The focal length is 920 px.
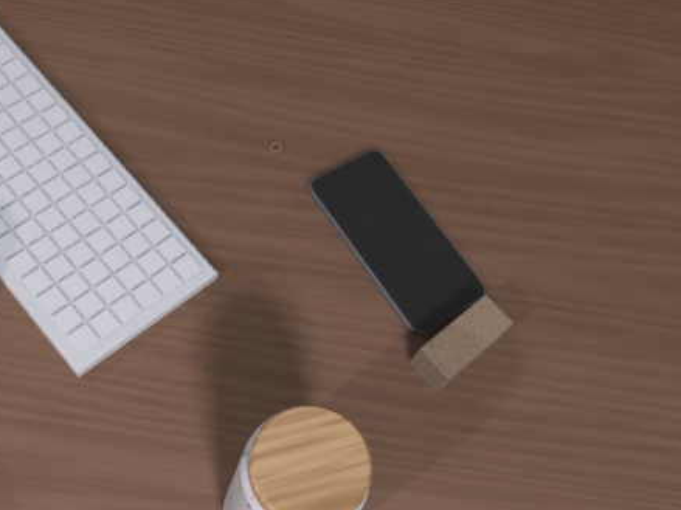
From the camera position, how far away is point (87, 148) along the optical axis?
2.393 ft

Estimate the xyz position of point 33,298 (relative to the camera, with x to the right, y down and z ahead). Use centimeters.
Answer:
(-22.6, 3.2, 66.8)

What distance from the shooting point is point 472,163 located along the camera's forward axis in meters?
0.817

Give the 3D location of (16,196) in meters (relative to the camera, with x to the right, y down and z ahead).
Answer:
(-0.251, -0.046, 0.702)

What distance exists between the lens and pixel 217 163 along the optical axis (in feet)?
2.515

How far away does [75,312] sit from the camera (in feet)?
2.186

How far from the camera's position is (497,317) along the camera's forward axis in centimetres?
71.5

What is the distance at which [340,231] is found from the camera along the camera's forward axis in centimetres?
75.2

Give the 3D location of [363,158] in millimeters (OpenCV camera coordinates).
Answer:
(19, -82, 787)

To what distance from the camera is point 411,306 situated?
0.733m

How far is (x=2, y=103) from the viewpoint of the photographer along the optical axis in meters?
0.733

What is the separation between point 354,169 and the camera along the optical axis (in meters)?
0.780
